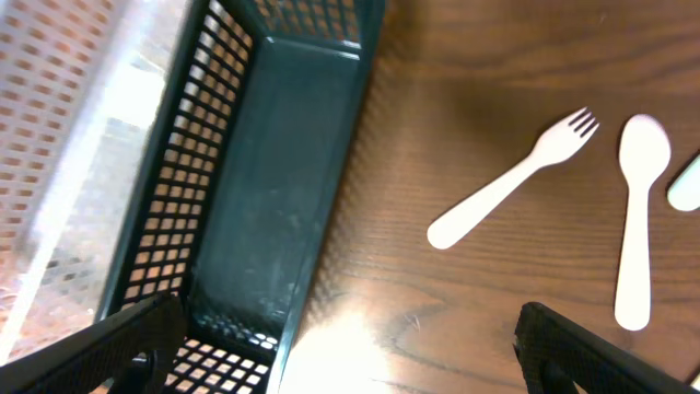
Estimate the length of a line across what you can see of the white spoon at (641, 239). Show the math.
Actual size: about 16.1 cm
Edges: (639, 329), (645, 115)
Size in pixels = sqrt((645 - 639)^2 + (329 - 115)^2) = 214 px
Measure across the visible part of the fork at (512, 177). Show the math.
Actual size: about 16.1 cm
Edges: (429, 240), (594, 117)
Size in pixels = sqrt((594 - 429)^2 + (240 - 117)^2) = 206 px
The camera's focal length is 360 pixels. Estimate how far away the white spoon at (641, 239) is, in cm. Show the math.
Distance from the camera = focal length * actual size / size in pixels = 360 * 16.1 / 214 = 27.1 cm
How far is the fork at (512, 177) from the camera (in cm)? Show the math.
Distance from the camera = focal length * actual size / size in pixels = 360 * 16.1 / 206 = 28.1 cm
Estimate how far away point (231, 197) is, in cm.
31.2
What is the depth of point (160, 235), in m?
0.278
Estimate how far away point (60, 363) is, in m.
0.061
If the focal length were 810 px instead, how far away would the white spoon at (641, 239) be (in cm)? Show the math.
Distance from the camera = focal length * actual size / size in pixels = 810 * 16.1 / 214 = 60.9 cm
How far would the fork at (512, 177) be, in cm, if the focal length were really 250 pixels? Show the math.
Distance from the camera = focal length * actual size / size in pixels = 250 * 16.1 / 206 = 19.5 cm
